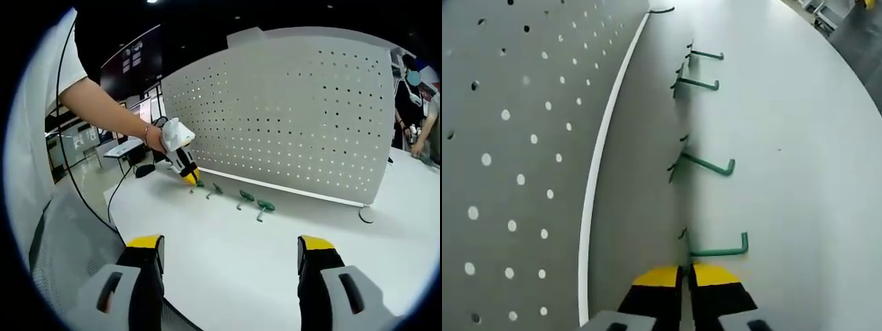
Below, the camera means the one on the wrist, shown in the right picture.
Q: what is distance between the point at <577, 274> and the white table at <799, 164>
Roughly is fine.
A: ~20 centimetres.
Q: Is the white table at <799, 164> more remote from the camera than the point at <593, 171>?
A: Nope.
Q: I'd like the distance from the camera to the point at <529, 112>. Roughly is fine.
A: ~9 centimetres.
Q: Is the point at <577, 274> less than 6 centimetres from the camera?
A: Nope.
